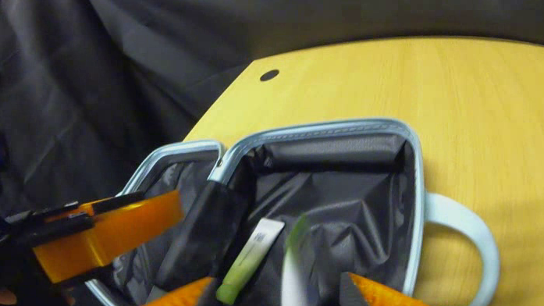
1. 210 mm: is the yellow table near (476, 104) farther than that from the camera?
Yes
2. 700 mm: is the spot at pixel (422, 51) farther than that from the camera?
No
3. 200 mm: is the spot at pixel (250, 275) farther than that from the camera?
Yes
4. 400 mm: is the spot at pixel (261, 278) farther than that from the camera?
No
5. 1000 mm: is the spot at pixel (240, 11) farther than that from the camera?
No
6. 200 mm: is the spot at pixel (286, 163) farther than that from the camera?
Yes
